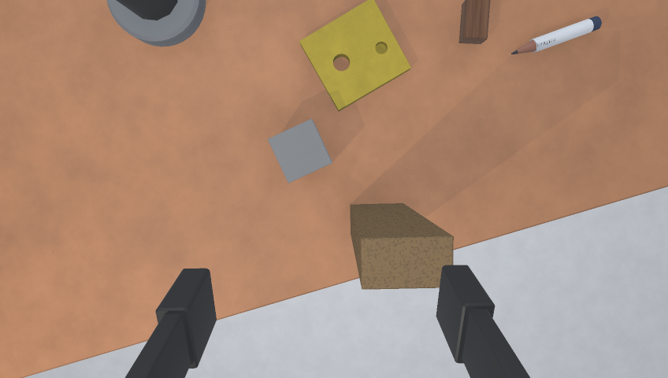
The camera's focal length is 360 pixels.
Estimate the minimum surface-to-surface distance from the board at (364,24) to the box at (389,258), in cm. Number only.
10
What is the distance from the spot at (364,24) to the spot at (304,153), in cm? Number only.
14
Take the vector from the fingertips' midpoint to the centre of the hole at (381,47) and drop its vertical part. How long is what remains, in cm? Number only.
16
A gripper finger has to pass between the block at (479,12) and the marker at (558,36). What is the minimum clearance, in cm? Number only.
3
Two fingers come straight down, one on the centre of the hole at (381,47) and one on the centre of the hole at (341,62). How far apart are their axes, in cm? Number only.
4
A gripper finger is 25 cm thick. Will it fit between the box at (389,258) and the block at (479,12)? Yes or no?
No
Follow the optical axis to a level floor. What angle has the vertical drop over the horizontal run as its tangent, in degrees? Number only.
85
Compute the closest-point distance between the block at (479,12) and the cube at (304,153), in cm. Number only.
17
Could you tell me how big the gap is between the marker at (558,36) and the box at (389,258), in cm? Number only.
18
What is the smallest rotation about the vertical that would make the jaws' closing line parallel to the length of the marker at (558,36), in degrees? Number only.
19
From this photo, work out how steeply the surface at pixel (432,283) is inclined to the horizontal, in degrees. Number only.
2
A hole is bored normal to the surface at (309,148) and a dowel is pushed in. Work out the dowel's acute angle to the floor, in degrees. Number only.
90
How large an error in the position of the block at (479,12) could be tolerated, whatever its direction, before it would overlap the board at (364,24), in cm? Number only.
6
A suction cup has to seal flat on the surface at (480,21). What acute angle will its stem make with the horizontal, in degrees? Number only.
90
